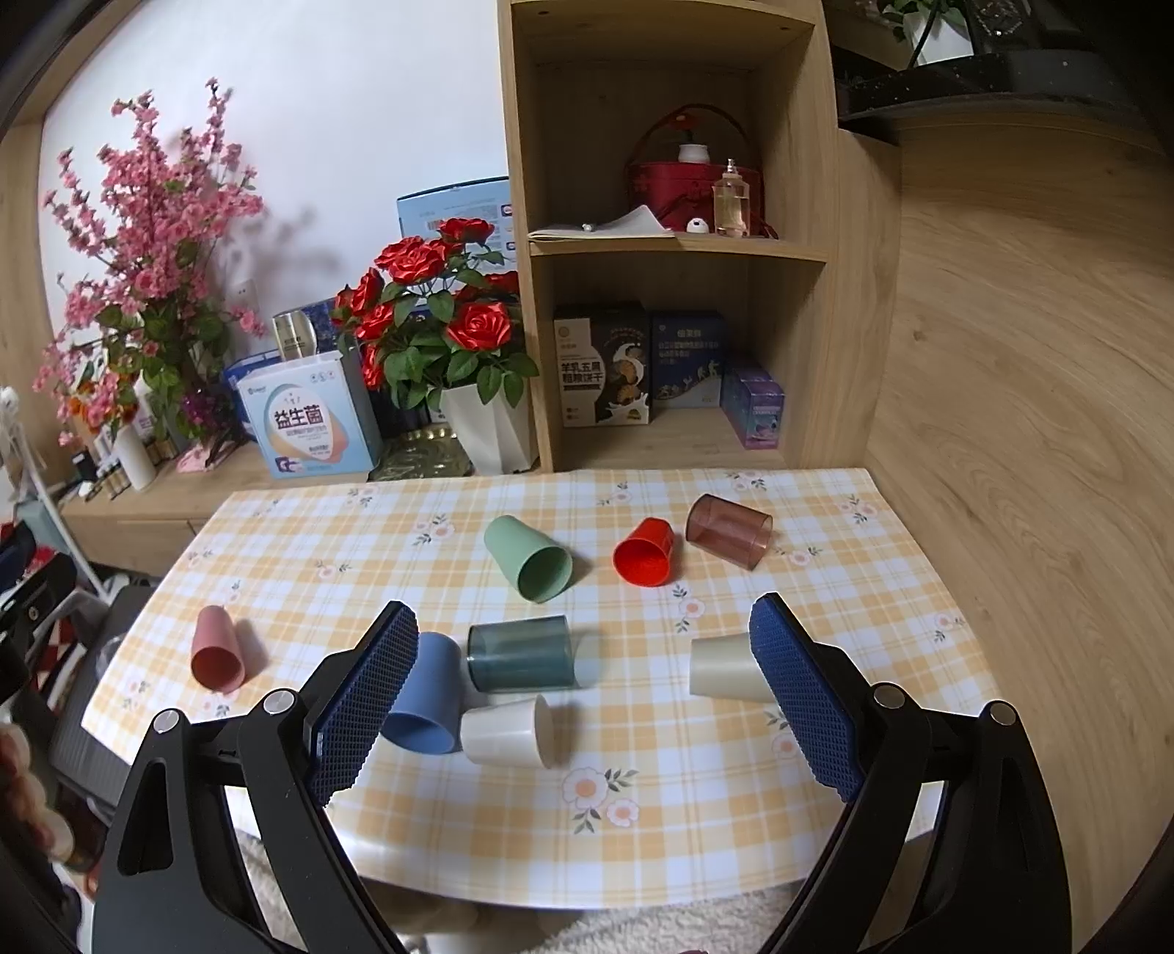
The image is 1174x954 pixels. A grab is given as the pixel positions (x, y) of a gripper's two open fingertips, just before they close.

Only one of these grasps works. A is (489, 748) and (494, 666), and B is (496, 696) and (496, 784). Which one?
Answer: B

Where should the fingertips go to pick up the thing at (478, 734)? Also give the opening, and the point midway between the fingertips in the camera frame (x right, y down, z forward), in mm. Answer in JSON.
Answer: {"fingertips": [[505, 695], [508, 783]], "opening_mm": 86, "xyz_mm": [-61, 209, 334]}

